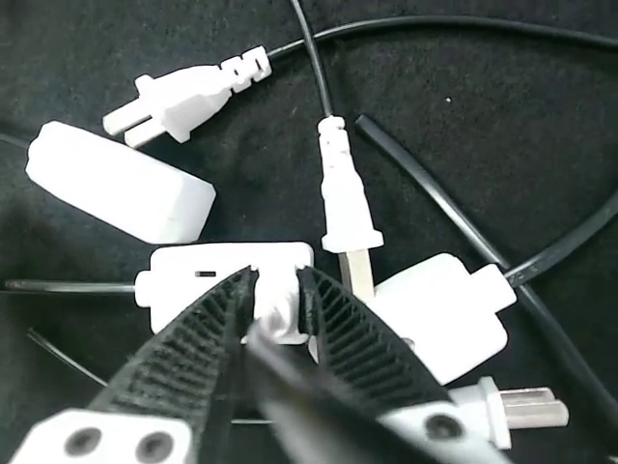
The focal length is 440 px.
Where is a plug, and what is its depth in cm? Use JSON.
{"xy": [175, 101], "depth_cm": 12.7}
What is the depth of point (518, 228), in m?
0.129
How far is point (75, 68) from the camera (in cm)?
15.0
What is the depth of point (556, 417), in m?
0.114
